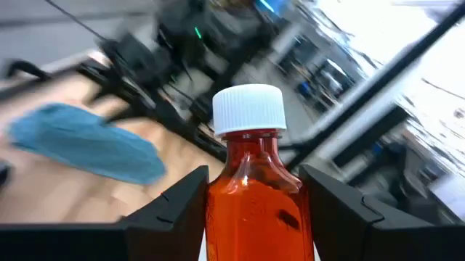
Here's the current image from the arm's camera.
the white cap - width: 0.7 in.
the cloth - width: 4.4 in.
the white cap size along longest axis: 1.1 in.
lens-to-cloth distance: 17.2 in.
the white cap depth (from camera): 3.5 in.
